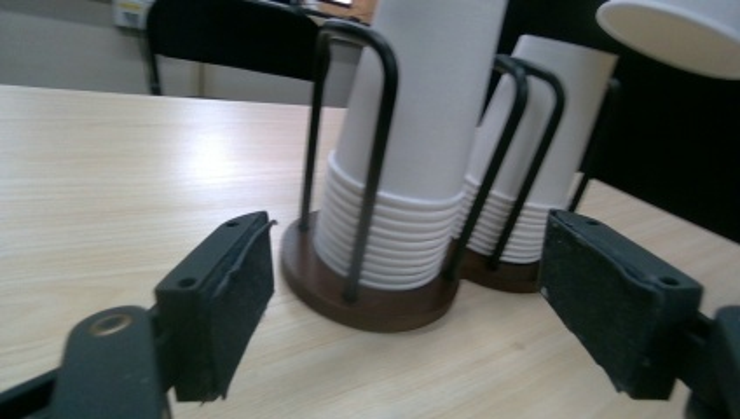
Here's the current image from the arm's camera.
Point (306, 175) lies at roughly 21.4 cm from the camera.
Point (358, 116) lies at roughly 17.2 cm from the camera.
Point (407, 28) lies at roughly 14.9 cm from the camera.
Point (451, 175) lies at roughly 17.7 cm from the camera.
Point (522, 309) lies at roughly 22.5 cm from the camera.
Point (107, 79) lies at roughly 124.0 cm from the camera.
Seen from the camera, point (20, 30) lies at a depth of 108.0 cm.
